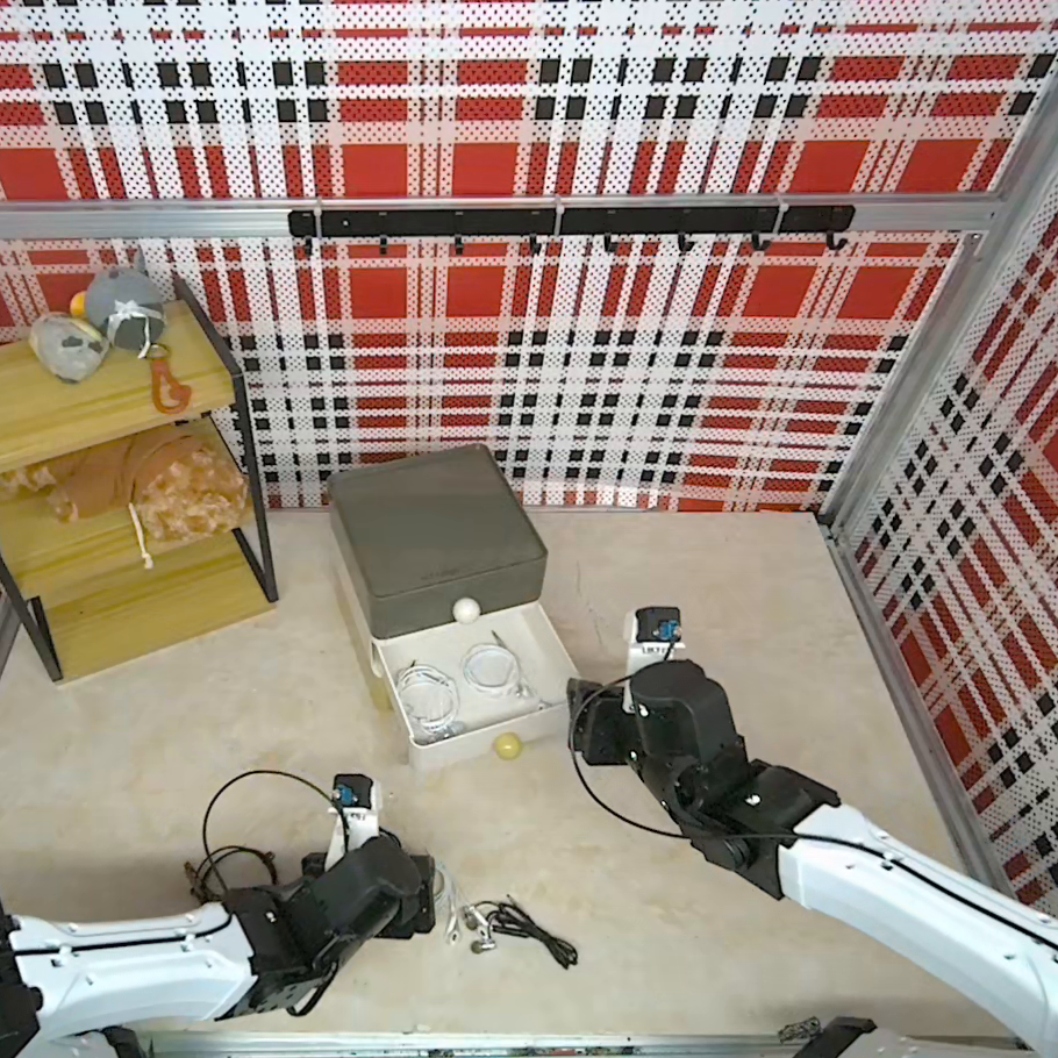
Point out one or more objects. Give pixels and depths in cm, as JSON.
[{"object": "grey top drawer", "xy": [430, 536], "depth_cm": 92.3}, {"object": "orange carabiner toy", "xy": [170, 395], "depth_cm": 87.1}, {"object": "grey plush toy", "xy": [127, 304], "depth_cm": 87.6}, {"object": "black earphones", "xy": [505, 919], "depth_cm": 86.9}, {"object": "wooden three-tier shelf", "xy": [121, 495], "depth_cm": 92.3}, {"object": "brown plush bear", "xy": [181, 483], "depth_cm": 90.1}]
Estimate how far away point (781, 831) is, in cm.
57.2
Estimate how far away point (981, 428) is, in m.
0.98
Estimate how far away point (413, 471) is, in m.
1.00
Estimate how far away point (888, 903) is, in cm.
51.2
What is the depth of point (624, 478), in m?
1.26
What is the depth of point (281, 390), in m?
1.13
